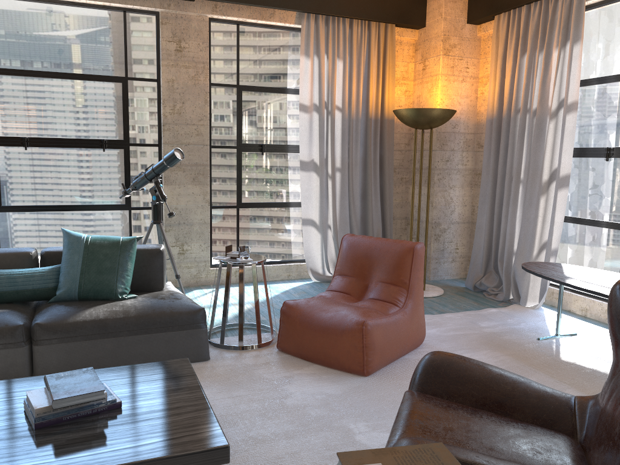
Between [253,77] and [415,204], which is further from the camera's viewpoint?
[415,204]

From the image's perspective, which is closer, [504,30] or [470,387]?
[470,387]

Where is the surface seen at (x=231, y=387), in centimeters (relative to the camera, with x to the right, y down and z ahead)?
(-46, 90, 312)

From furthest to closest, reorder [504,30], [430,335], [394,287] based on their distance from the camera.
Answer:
[504,30]
[430,335]
[394,287]

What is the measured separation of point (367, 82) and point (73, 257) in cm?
371

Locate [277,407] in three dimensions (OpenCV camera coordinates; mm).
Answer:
(-173, 935, 2874)

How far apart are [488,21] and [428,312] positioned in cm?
317

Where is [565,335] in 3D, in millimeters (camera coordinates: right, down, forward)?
(1971, 793, 4147)

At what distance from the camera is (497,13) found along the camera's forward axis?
5356 mm

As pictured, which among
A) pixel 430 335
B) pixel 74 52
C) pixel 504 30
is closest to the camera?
pixel 430 335

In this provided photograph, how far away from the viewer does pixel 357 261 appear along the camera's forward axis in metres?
3.98

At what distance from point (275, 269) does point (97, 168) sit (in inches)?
81.9

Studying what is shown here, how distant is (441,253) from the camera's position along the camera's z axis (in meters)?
6.05

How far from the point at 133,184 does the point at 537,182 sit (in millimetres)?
3634

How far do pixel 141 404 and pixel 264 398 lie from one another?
0.92 metres

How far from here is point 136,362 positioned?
3.34m

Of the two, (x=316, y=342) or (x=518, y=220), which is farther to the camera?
(x=518, y=220)

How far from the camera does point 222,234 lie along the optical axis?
224 inches

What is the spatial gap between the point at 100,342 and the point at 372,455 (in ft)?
8.03

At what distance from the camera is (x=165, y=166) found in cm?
460

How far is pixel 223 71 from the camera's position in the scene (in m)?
5.47

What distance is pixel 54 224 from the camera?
5.07 m

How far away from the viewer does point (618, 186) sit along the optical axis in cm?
448
